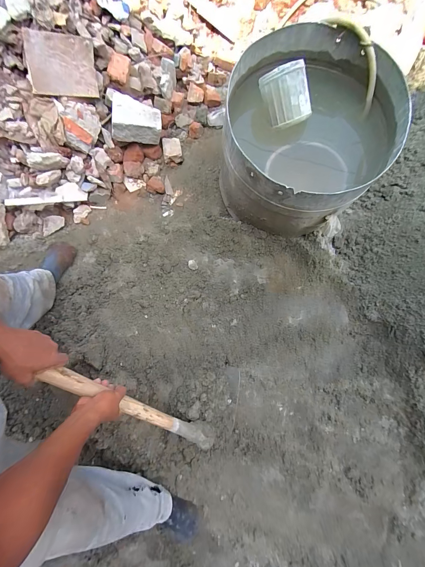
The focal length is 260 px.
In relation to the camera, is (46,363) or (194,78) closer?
(46,363)

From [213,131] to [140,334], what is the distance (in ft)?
3.347

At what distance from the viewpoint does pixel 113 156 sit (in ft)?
3.754

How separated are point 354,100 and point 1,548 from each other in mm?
1358

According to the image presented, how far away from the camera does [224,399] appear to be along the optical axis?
83.2cm

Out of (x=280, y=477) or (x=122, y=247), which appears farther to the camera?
(x=122, y=247)

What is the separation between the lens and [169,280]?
105.5cm

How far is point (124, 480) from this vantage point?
2.527ft

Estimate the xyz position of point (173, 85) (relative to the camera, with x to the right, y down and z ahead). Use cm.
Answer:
(-18.8, -94.9, 122.5)

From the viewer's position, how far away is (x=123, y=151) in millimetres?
1140

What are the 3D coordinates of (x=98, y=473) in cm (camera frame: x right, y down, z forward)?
(-31.5, 52.7, 71.4)

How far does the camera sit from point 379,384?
0.941 meters

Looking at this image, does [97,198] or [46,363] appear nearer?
[46,363]

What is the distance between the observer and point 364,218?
3.538ft

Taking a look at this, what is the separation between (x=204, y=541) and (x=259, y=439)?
33.7cm

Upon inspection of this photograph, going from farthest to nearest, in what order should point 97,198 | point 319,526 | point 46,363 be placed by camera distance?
1. point 97,198
2. point 319,526
3. point 46,363

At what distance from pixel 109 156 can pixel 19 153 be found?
0.331 meters

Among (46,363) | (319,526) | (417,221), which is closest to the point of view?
(46,363)

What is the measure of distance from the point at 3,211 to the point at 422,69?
1776 mm

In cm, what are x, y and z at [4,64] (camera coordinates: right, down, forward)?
(-74.5, -78.2, 91.8)

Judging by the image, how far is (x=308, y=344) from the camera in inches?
38.97

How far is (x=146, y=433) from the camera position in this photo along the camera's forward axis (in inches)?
33.09

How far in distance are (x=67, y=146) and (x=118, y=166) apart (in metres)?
0.203
